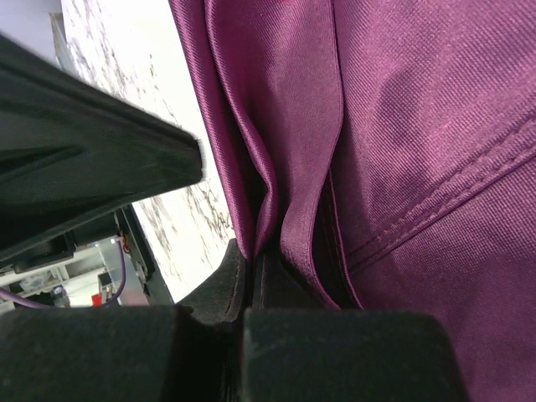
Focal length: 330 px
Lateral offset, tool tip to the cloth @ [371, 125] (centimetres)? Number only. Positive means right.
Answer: +3.4
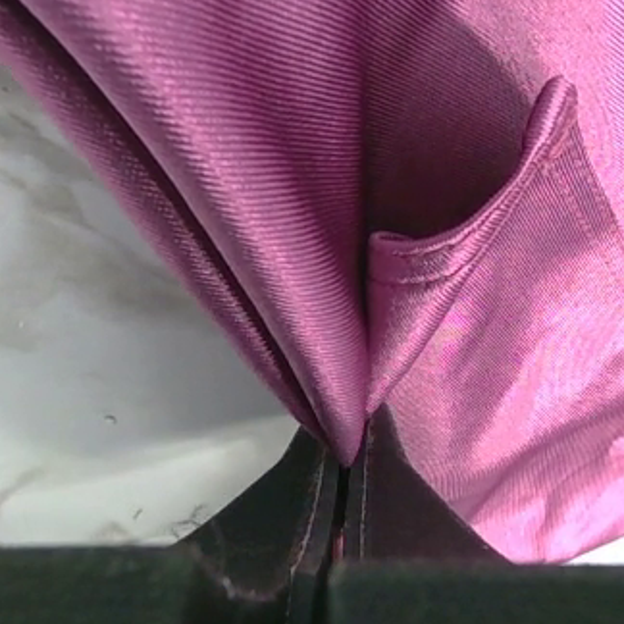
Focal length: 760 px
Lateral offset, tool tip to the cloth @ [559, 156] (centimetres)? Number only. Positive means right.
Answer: +3.6
